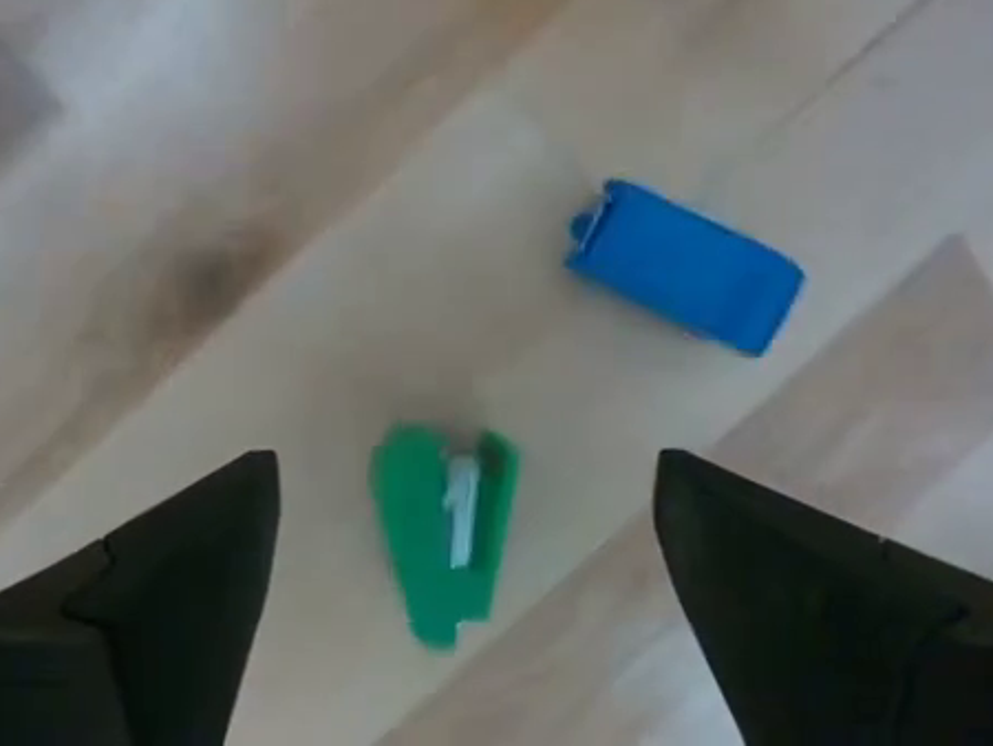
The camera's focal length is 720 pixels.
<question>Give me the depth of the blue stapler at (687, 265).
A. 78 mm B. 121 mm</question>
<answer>B</answer>
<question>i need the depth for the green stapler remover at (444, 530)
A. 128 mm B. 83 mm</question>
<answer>A</answer>
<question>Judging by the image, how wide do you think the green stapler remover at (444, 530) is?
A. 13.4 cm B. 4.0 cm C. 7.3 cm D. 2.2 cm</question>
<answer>D</answer>
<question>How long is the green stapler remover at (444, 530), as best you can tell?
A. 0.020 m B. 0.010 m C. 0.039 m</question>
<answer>C</answer>
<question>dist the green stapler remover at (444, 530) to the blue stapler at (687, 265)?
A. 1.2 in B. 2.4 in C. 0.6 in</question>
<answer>B</answer>
